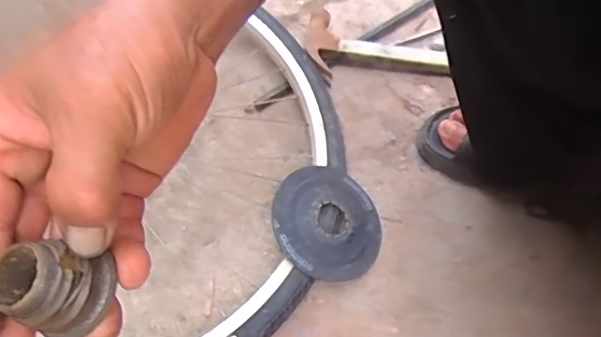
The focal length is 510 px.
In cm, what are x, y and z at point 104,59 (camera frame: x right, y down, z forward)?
(-7.1, -4.0, 18.6)

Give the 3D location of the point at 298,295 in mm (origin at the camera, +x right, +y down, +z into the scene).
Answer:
(-2, 128, 519)

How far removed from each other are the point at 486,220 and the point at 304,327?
246mm

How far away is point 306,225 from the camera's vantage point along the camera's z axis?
1.797ft

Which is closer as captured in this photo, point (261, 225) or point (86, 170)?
point (86, 170)

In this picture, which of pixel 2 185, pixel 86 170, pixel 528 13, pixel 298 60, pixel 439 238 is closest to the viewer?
pixel 86 170

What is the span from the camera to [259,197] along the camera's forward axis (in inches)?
24.34

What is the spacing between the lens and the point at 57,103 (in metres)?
0.181

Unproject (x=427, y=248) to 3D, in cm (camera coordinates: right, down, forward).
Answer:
(14.4, 9.2, 58.4)

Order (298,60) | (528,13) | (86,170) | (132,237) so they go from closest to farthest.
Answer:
(86,170), (132,237), (528,13), (298,60)

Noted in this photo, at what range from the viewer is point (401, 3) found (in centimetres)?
80.9

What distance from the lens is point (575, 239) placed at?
0.568 metres

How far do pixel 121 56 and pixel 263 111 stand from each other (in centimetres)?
49.7

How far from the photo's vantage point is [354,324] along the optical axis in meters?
0.536

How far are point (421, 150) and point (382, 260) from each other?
0.504 ft

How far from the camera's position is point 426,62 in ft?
2.353

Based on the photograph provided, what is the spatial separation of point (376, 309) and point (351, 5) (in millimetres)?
480

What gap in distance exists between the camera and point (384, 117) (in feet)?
2.249

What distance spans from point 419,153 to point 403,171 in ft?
0.105

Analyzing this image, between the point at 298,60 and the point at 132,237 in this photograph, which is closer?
the point at 132,237

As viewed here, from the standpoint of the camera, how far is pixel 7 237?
0.664 feet

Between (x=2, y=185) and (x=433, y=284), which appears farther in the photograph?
(x=433, y=284)

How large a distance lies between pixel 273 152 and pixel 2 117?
46.3cm
